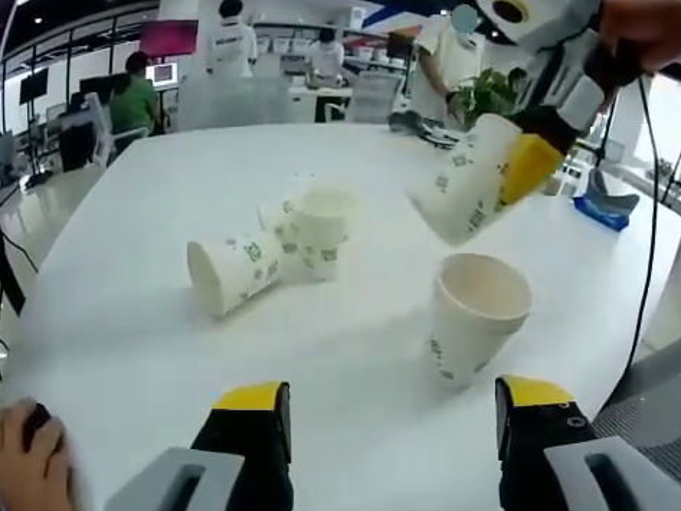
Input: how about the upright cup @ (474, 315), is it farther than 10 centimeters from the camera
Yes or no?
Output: yes
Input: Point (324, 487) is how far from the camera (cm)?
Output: around 15.8 centimeters
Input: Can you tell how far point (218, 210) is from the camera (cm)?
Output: around 46.1 centimeters
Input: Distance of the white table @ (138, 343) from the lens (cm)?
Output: around 23.8 centimeters
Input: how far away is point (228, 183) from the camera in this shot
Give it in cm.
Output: around 55.8 centimeters
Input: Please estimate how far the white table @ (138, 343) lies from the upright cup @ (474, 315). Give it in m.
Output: around 0.291 meters
